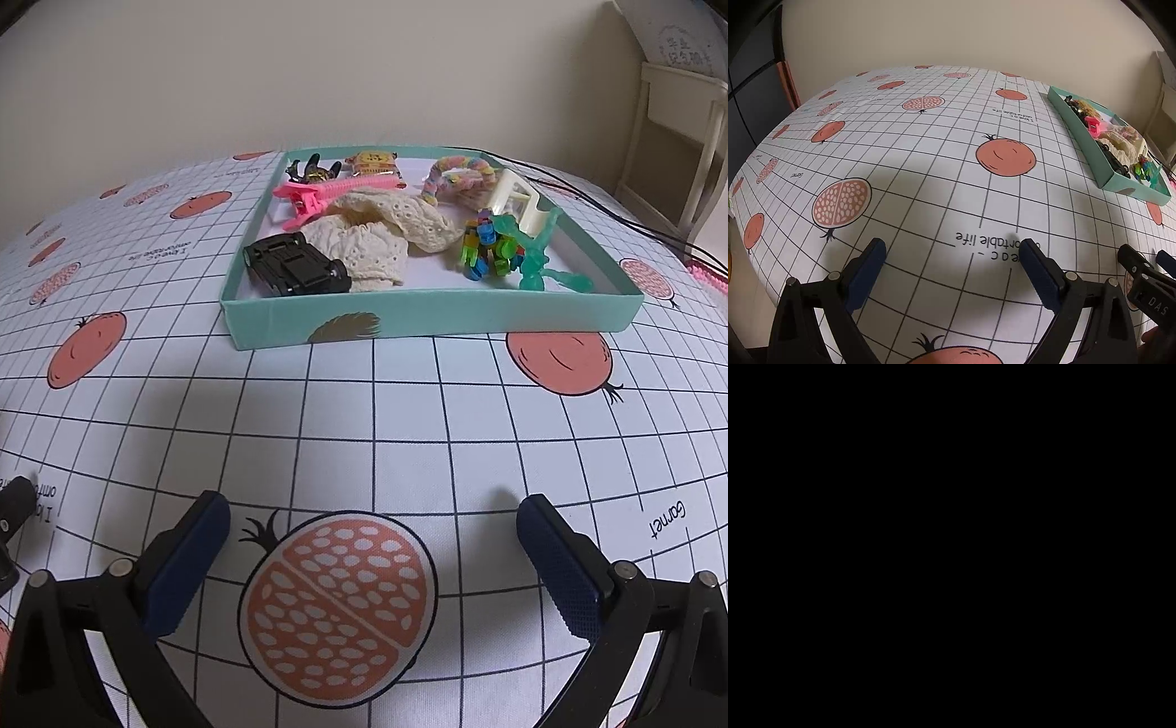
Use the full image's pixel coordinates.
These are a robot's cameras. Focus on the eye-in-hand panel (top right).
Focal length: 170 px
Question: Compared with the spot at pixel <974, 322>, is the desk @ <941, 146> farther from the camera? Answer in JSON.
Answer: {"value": true}

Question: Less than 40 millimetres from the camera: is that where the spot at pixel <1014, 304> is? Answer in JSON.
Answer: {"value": false}

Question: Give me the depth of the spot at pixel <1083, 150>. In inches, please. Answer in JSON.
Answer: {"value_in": 7.4}

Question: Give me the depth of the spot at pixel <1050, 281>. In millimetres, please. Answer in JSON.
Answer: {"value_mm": 66}

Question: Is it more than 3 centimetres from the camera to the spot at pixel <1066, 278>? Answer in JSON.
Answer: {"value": true}

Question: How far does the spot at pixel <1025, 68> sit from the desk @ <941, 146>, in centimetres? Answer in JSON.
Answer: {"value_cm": 48.2}

